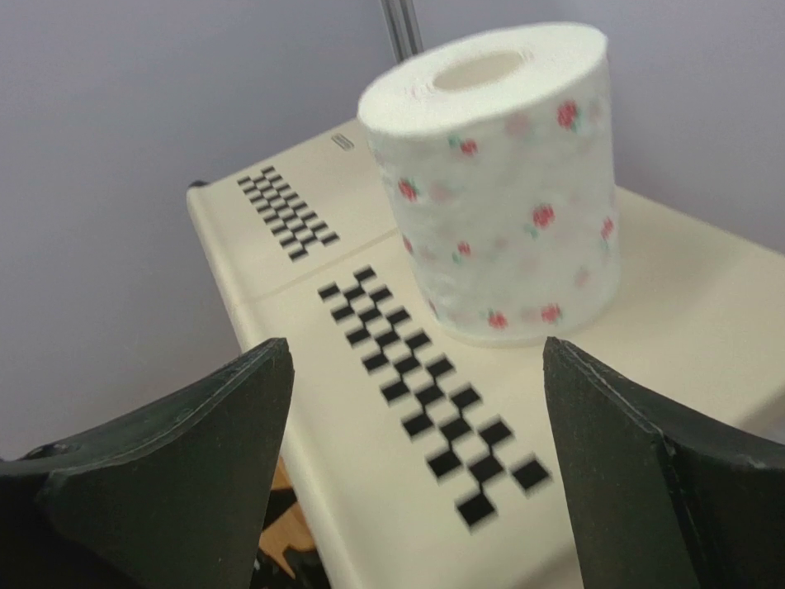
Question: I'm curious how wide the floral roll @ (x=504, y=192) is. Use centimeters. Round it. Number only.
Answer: 10

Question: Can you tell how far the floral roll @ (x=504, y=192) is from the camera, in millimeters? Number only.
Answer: 211

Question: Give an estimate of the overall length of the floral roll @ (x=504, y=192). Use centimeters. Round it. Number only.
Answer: 15

